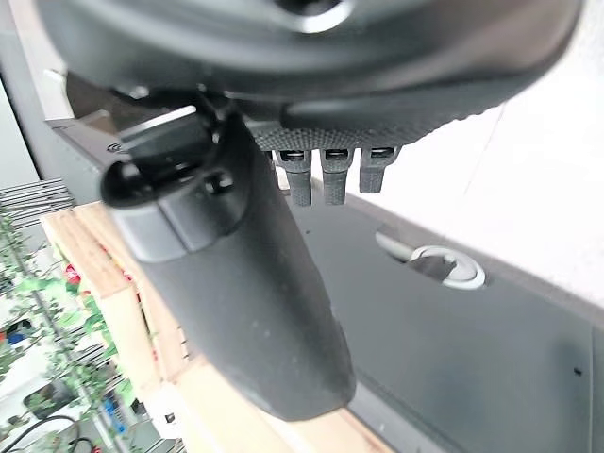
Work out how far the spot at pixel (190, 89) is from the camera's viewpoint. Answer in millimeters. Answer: The spot at pixel (190, 89) sits about 51 mm away.
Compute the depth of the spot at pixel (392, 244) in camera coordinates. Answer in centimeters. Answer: Around 60.1 cm.
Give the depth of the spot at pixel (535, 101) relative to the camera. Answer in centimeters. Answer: About 41.7 cm from the camera.
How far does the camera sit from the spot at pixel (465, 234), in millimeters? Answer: 548 mm from the camera.
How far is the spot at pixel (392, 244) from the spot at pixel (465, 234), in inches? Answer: roughly 5.4 in
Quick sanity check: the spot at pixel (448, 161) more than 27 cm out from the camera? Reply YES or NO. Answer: YES
